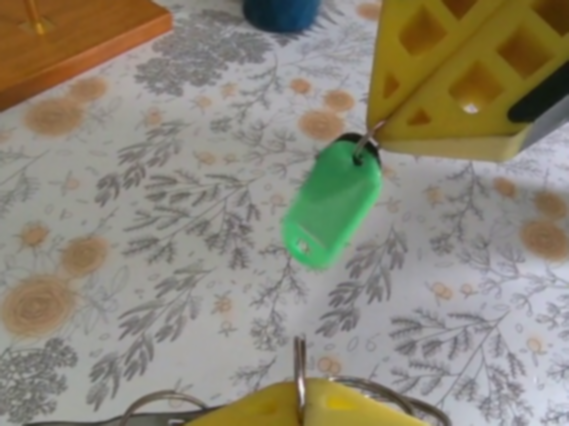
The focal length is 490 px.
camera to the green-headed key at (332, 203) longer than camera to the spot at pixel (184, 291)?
Nope.
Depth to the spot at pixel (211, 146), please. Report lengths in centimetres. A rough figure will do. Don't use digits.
Thirty-nine centimetres.
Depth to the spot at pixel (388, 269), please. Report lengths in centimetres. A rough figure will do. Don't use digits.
Thirty-four centimetres.
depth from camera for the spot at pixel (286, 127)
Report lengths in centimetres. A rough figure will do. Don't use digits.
Forty-two centimetres.
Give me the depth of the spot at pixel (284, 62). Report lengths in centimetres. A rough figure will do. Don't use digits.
Forty-eight centimetres.
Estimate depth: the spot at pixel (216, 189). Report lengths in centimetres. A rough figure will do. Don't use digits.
Thirty-seven centimetres.
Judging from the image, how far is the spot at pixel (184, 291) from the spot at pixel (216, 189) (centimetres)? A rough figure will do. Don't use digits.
Nine centimetres.
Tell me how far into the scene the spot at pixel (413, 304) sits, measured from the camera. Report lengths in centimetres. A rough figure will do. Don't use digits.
Thirty-two centimetres.
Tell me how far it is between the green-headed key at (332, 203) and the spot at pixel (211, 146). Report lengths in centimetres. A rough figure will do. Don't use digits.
Twenty-six centimetres.
